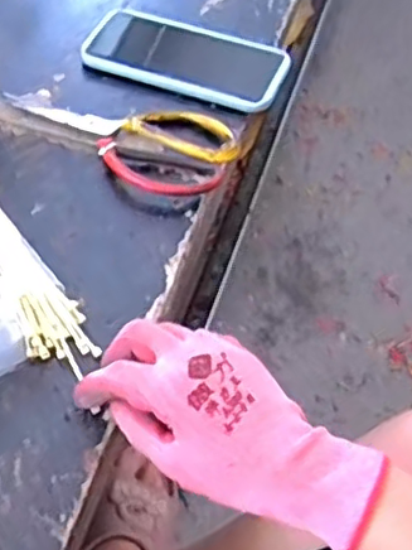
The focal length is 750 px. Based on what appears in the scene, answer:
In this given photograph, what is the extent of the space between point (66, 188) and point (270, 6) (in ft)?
0.953

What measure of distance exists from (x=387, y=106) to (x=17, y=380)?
3.746ft

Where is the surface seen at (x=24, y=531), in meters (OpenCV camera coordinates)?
(-0.098, 0.138, 0.402)

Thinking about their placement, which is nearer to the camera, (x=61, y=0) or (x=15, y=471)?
(x=15, y=471)

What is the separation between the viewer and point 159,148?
1.889 ft

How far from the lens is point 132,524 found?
733mm

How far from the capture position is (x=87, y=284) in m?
0.499

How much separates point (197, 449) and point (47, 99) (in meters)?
0.349

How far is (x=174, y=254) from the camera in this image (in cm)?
52.2

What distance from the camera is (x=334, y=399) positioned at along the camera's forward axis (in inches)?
42.60

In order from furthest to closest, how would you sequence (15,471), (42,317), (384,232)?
(384,232), (42,317), (15,471)

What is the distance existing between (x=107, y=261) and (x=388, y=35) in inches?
47.18

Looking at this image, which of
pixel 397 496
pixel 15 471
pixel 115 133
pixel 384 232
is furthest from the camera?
pixel 384 232

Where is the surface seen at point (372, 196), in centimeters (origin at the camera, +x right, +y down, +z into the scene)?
(27.3, -13.3, 130.8)

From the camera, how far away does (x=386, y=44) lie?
1.520 metres

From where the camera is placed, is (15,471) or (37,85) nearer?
(15,471)

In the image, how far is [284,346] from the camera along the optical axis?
112.5cm

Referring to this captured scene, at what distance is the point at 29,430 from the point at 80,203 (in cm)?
18.0

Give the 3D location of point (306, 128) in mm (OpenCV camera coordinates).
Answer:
(178, -266, 1390)

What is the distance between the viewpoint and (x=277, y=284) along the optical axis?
1.193 metres

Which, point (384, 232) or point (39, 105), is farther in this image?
point (384, 232)

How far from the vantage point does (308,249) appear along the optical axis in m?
1.236

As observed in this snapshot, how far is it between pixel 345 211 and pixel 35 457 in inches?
37.17
